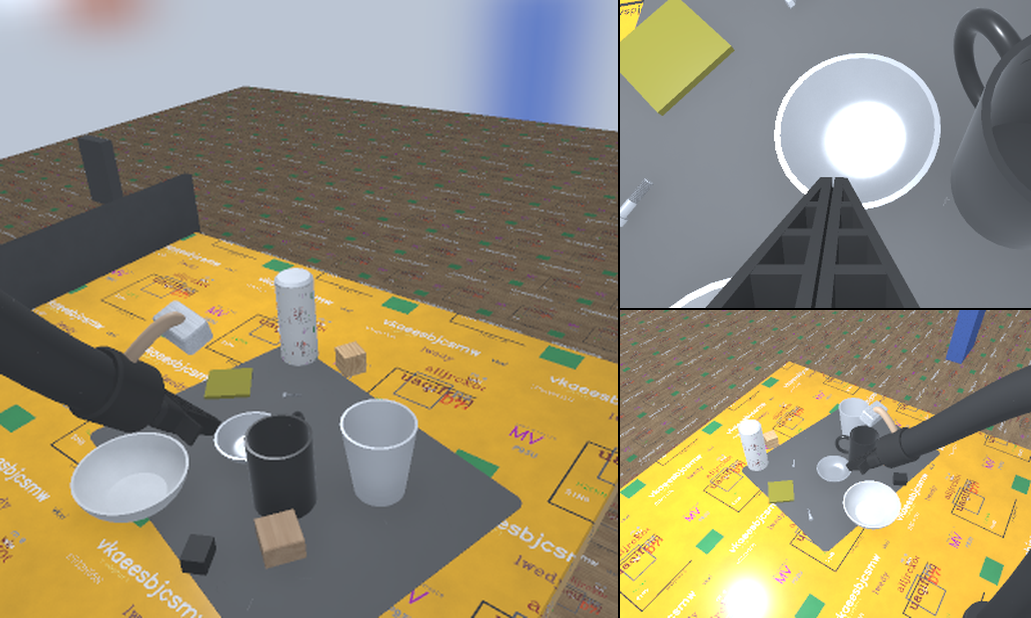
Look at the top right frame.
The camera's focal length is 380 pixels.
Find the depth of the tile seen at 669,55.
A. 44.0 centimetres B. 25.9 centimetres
B.
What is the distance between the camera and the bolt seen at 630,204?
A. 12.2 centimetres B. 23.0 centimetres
B.
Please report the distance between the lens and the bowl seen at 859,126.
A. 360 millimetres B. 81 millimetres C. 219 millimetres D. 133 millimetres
C.
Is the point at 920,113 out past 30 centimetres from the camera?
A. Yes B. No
B.
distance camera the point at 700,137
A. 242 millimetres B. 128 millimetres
A.
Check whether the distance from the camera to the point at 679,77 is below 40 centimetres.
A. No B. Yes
B.
